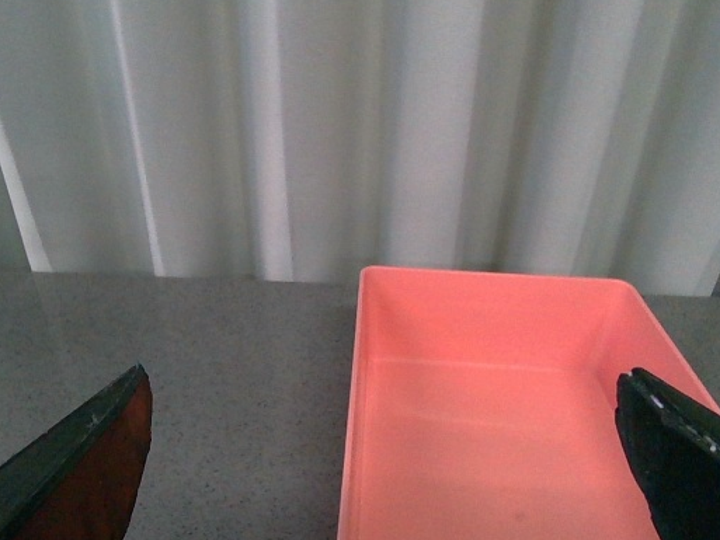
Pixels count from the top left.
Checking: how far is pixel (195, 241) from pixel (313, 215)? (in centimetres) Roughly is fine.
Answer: I'd say 16 cm.
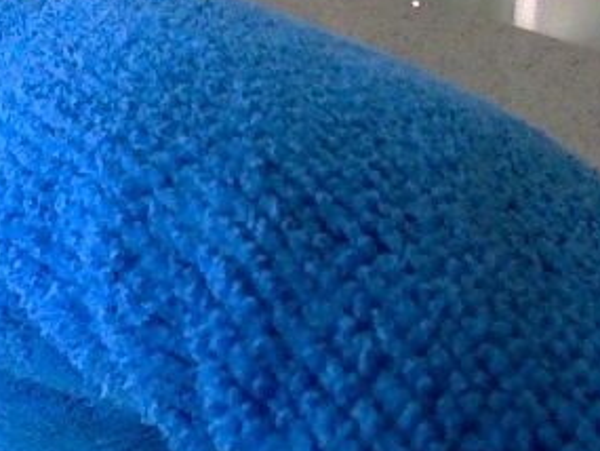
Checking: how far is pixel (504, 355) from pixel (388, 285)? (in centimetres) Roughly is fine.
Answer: I'd say 1 cm.
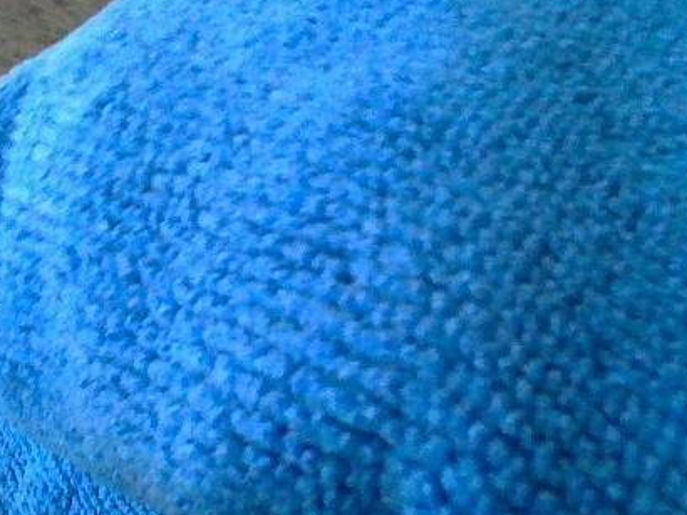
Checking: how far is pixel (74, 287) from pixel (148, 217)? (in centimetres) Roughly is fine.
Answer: I'd say 1 cm.
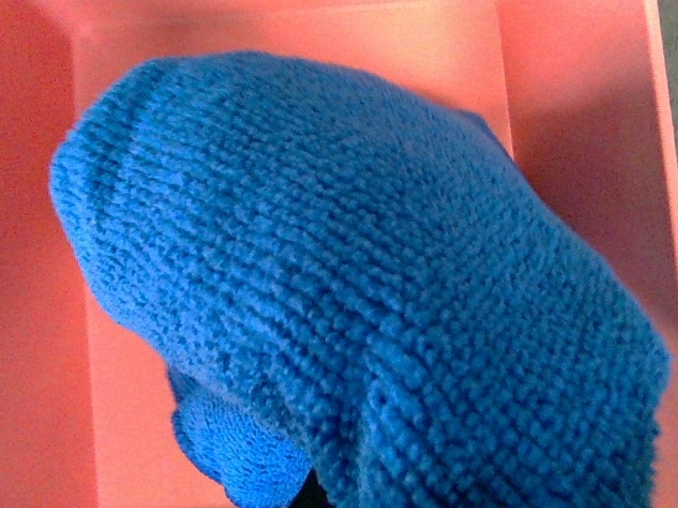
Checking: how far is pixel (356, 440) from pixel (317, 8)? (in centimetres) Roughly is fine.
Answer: I'd say 24 cm.
